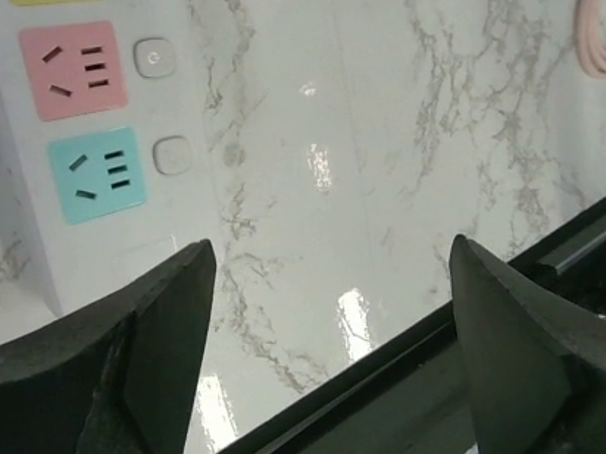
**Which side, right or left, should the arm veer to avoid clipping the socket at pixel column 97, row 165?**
right

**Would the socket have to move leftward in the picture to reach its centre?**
no

